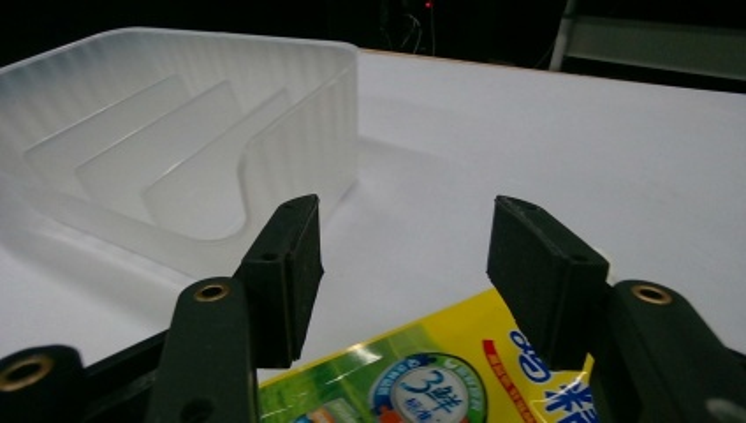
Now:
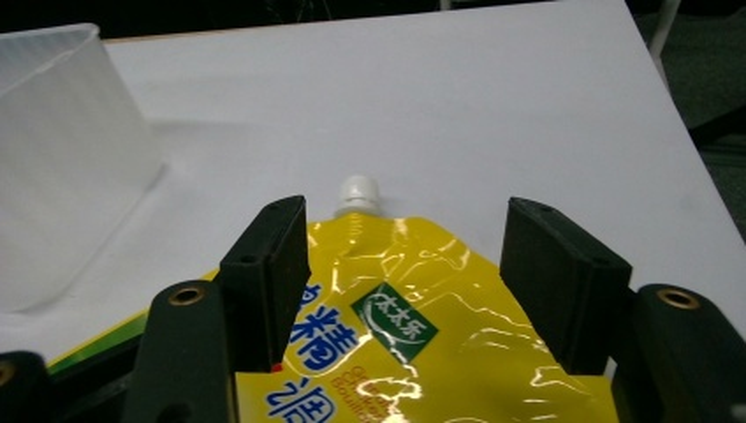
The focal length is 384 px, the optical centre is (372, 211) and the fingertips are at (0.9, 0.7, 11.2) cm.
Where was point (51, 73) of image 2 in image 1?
[331, 87]
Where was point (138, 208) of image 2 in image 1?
[332, 217]
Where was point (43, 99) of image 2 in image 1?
[319, 109]
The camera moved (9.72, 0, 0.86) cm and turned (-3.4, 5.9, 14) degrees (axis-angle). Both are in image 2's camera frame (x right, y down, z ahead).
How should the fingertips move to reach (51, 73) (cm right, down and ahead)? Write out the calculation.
Match in image 1: (331, 87)
Lens distortion: small
Without the rotation = (331, 87) rotated by (3.4, -5.9, -14) degrees = (256, 78)
Parallax in x = 256 - 51 = 205 px
Pixels from centre = 256 - 372 = -116 px
Depth = (focal length * move right - pixels from centre * move ahead) / parallax = (384 * 9.72 - (-116) * 0.86) / 205 = (3732.48 - (-99.76)) / 205 = 3832.24 / 205 = 18.7 cm
Right of the camera: about -15.8 cm
Down from the camera: about -6.8 cm
From the fingertips = (right, down, depth) - fingertips = (-15.8, -6.8, 18.7) - (0.9, 0.7, 11.2) = (-16.7, -7.5, 7.5) cm
Is that point where the fingertips would close? no
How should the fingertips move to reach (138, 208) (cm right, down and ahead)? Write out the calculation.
Match in image 1: (332, 217)
Lens distortion: small
Without the rotation = (332, 217) rotated by (3.4, -5.9, -14) degrees = (292, 209)
Parallax in x = 292 - 138 = 154 px
Pixels from centre = 292 - 372 = -80 px
Depth = (focal length * move right - pixels from centre * move ahead) / parallax = (384 * 9.72 - (-80) * 0.86) / 154 = (3732.48 - (-68.8)) / 154 = 3801.28 / 154 = 24.7 cm
Right of the camera: about -15.2 cm
Down from the camera: about -0.1 cm
From the fingertips = (right, down, depth) - fingertips = (-15.2, -0.1, 24.7) - (0.9, 0.7, 11.2) = (-16.1, -0.8, 13.5) cm
Is that point where the fingertips would close? no
